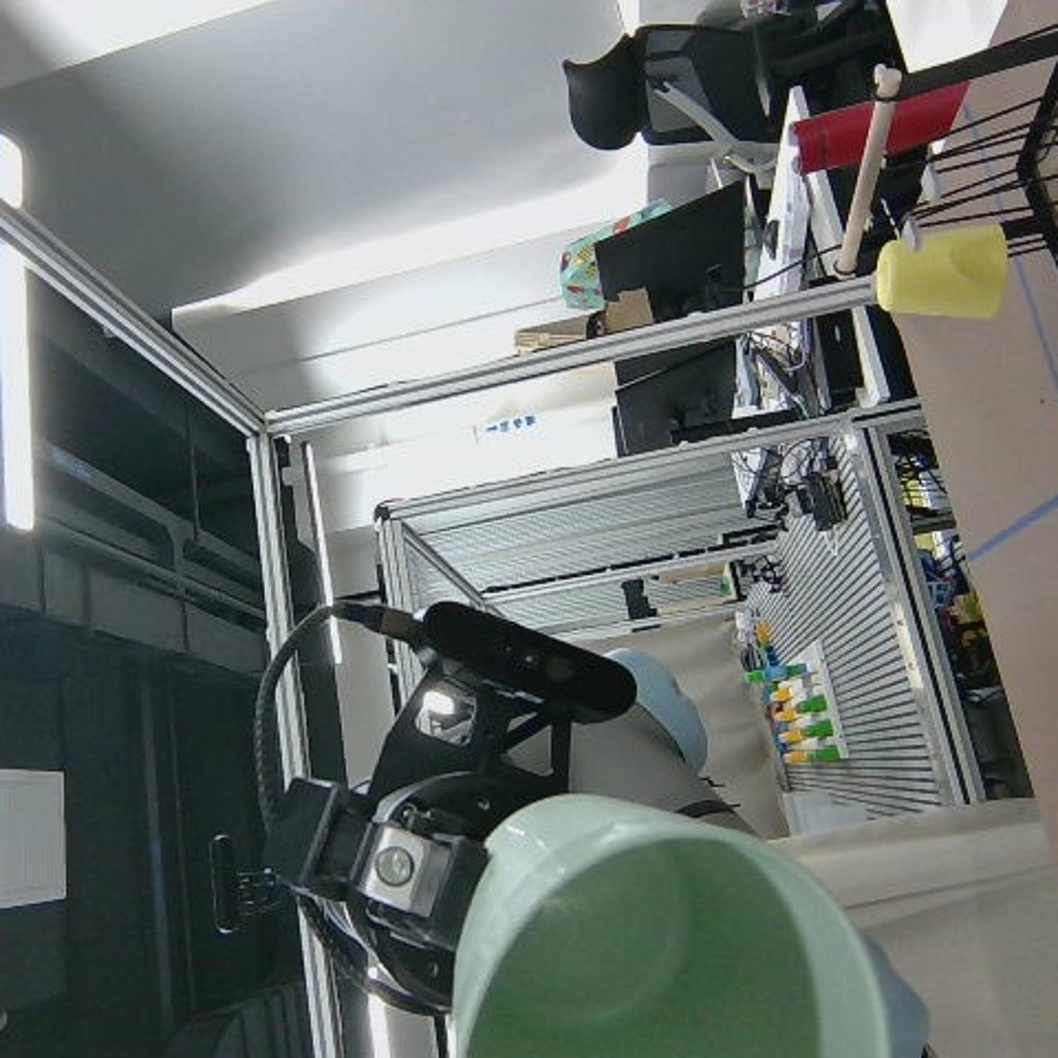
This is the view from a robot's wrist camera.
Q1. Looking at the yellow cup at (x=957, y=274), how wide is it? Use centimetres. Digits only.
A1. 6.4

Q2. What is the distance between the camera and the yellow cup at (x=957, y=274)? Use centimetres. Digits only.
A2. 80.6

